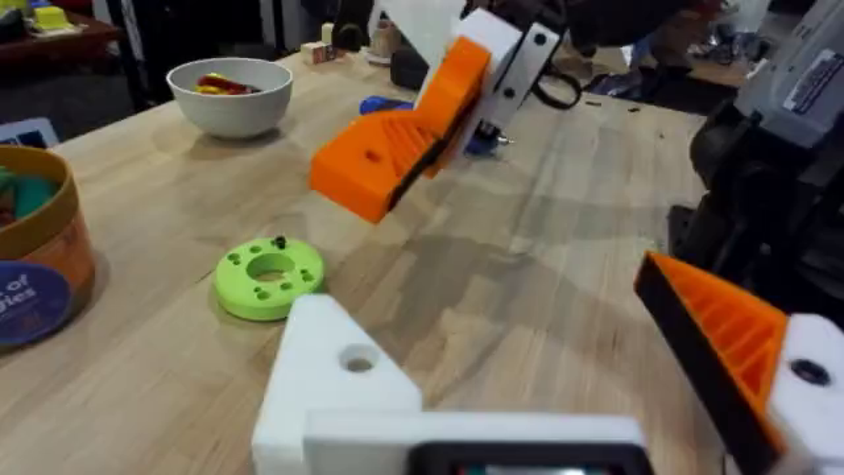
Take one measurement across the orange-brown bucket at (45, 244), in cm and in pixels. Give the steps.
Real size ≈ 13.9 cm
Opposite edges: (47, 152), (47, 334)
Size in the image = 334 - 152 = 182 px
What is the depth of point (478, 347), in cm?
37.3
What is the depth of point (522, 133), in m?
0.72
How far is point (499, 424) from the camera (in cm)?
10.2
